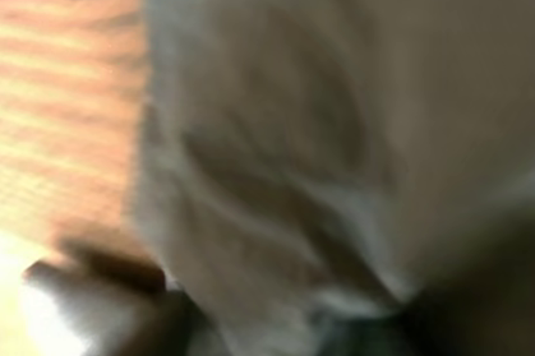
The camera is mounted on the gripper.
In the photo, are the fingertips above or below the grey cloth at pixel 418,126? Below.
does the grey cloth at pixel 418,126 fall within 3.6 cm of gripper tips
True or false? False.
